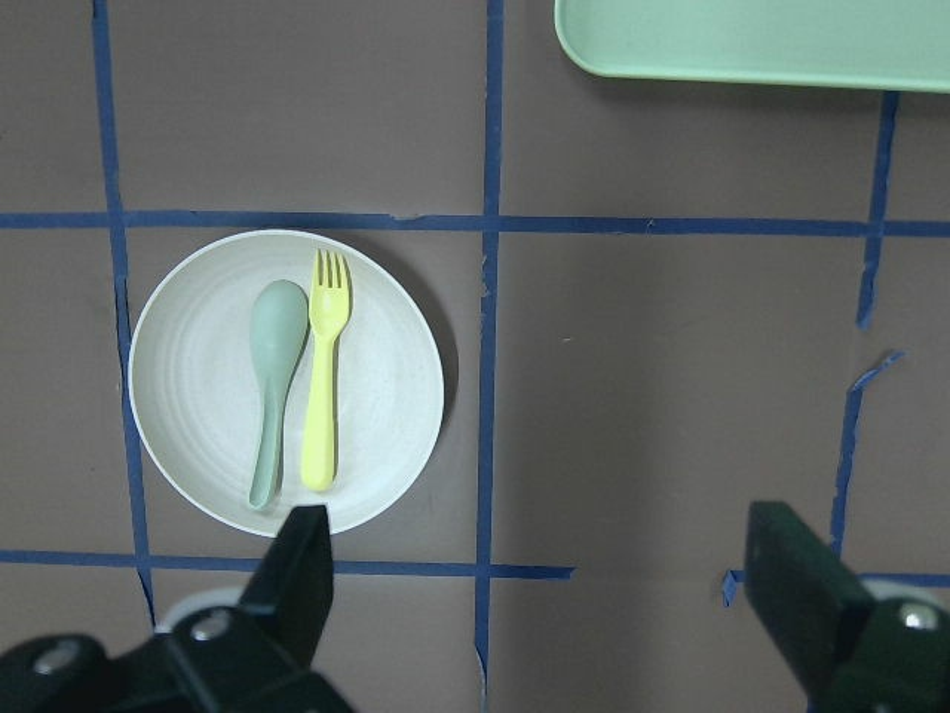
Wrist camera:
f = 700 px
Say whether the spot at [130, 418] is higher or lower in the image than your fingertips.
The spot at [130, 418] is higher in the image.
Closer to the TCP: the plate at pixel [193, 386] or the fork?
The fork is nearer.
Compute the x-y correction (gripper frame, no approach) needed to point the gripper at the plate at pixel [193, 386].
It's 210 mm to the left and 44 mm down in the gripper's frame.
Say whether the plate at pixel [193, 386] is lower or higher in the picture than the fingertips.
The plate at pixel [193, 386] is higher in the picture.
